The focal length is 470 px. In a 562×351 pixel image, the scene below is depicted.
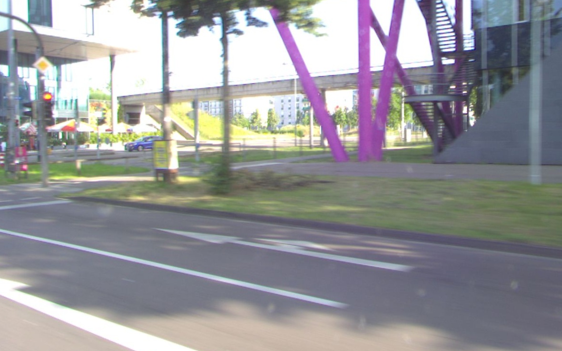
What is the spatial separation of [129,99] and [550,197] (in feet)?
222

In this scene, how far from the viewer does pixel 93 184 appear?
1632 centimetres

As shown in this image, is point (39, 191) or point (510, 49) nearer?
point (39, 191)

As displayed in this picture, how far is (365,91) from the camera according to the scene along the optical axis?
21581 millimetres

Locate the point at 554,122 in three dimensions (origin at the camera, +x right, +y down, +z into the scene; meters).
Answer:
(10.24, -1.87, 16.33)

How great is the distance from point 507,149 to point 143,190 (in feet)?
43.8

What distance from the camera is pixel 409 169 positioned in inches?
703

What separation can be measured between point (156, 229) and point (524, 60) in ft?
56.7

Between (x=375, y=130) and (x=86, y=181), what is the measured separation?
1290cm

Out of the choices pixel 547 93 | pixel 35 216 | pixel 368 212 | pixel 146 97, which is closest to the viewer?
pixel 368 212

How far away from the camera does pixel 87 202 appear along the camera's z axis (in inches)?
506

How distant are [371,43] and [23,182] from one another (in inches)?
594

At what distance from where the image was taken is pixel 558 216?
7967mm

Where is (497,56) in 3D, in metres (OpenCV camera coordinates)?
(9.71, -5.09, 19.67)

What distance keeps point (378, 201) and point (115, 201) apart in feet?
21.4

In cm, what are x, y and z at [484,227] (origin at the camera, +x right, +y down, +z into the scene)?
(328, 82, 726)

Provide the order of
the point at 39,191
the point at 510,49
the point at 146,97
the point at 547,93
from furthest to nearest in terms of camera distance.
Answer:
the point at 146,97, the point at 510,49, the point at 547,93, the point at 39,191

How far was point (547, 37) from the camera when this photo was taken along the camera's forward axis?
1811 cm

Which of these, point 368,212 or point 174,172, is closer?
point 368,212

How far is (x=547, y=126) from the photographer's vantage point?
1651 centimetres

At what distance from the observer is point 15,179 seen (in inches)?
707

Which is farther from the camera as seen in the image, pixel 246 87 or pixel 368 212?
pixel 246 87

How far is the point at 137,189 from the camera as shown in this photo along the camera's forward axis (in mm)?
13606
